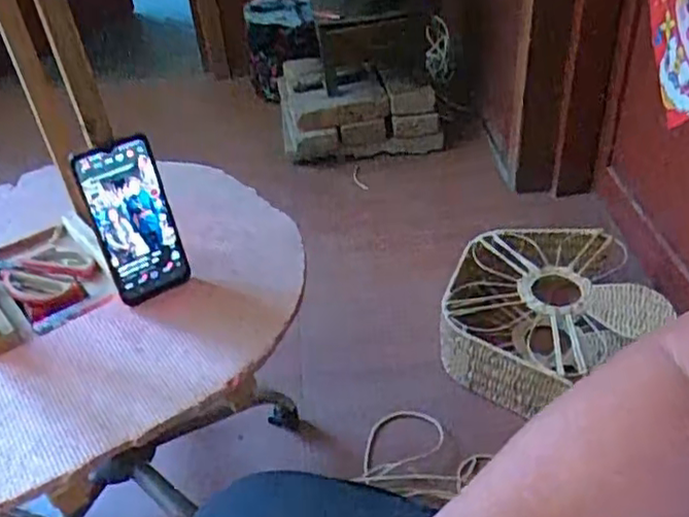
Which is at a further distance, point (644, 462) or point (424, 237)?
point (424, 237)

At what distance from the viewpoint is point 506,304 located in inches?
42.57

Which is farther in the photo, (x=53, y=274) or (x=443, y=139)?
(x=443, y=139)

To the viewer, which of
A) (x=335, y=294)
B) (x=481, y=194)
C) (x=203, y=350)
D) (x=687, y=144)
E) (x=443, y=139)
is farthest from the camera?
(x=443, y=139)

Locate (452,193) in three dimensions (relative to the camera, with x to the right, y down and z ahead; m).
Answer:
(0.242, -0.146, 1.526)

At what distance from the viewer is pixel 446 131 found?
174.3 cm

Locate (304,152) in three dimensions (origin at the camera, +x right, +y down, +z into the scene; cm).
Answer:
(-9.2, -24.3, 157.4)

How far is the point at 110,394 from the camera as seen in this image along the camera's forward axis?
58.6cm

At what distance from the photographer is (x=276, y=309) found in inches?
26.53

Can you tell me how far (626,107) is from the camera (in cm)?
154.1

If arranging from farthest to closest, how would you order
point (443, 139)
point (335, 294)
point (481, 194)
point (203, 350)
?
1. point (443, 139)
2. point (481, 194)
3. point (335, 294)
4. point (203, 350)

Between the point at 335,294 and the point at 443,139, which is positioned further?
the point at 443,139

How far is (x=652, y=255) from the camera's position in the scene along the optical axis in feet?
3.849

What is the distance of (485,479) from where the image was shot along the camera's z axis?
0.329 meters

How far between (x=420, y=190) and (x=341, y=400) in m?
0.620

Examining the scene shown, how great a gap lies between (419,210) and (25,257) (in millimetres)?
969

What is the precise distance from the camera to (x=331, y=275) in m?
1.272

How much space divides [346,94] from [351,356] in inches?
24.61

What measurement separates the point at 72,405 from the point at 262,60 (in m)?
1.171

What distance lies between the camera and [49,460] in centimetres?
53.9

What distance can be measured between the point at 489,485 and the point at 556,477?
1.23 inches

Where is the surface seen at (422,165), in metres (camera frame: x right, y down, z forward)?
(0.173, -0.206, 1.509)

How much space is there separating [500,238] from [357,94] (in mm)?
512
